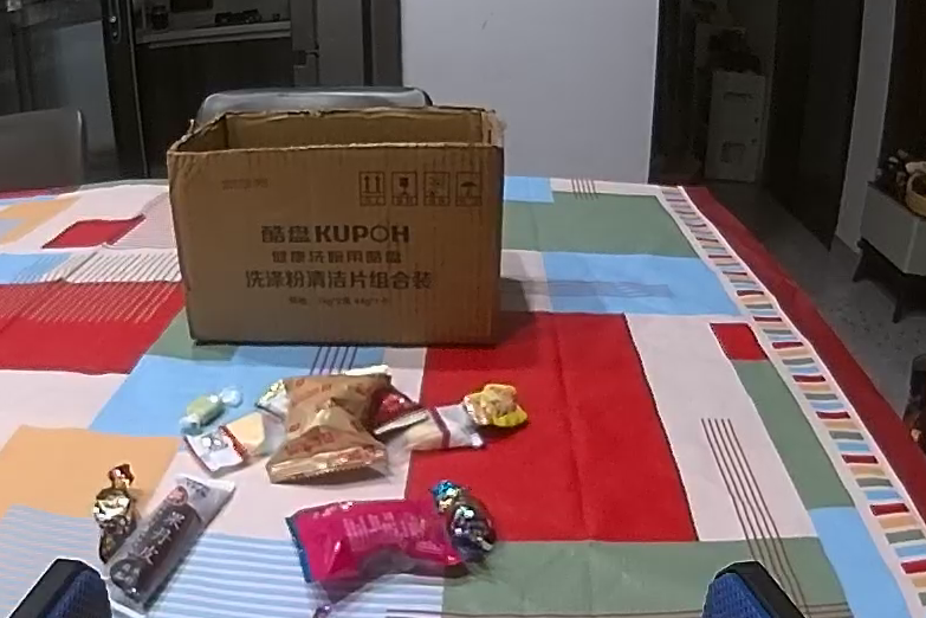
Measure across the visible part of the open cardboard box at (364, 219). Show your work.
True size ≈ 23.3 cm
Endpoints: (172, 219), (503, 219)
Apparent size = 503 - 172 = 331 px
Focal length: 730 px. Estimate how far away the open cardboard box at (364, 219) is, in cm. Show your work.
Distance = focal length · true size / apparent size = 730 · 23.3 / 331 = 51.4 cm
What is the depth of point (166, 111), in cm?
366.3
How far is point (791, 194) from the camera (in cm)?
316.1
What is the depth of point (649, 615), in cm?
31.1
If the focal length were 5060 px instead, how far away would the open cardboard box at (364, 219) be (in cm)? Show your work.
Distance = focal length · true size / apparent size = 5060 · 23.3 / 331 = 356.2 cm
